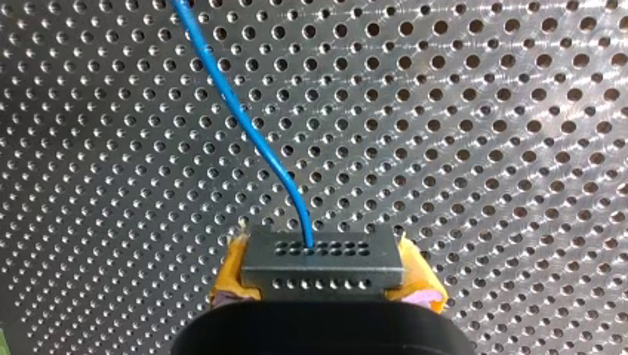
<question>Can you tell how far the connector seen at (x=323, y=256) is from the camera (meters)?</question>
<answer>Approx. 0.114 m</answer>
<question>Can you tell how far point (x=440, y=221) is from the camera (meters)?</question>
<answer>Approx. 0.322 m</answer>
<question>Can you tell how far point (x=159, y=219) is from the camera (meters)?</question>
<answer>Approx. 0.368 m</answer>
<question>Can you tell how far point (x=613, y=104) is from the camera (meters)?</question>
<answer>Approx. 0.265 m</answer>
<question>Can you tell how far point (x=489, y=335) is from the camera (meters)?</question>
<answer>Approx. 0.355 m</answer>
